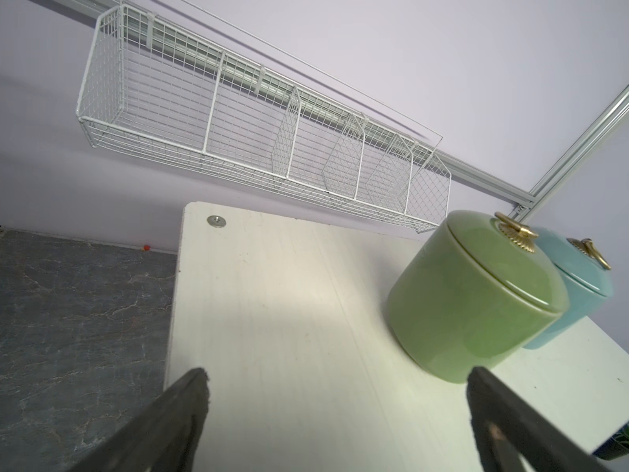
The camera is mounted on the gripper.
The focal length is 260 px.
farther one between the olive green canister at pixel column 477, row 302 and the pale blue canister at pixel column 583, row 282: pale blue canister
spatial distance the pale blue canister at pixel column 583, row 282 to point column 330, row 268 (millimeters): 183
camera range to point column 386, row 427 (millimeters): 129
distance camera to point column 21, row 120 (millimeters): 419
